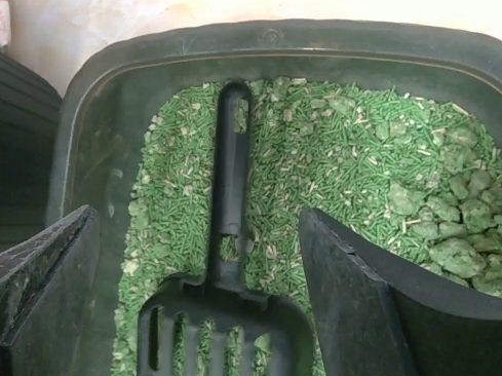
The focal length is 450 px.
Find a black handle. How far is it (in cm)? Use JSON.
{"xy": [227, 240], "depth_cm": 24.8}
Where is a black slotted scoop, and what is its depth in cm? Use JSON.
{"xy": [224, 333], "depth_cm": 22.6}
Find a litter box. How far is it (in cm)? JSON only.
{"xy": [441, 64], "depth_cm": 16.2}
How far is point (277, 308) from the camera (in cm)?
22.9
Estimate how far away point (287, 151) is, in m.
0.272
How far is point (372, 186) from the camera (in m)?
0.253
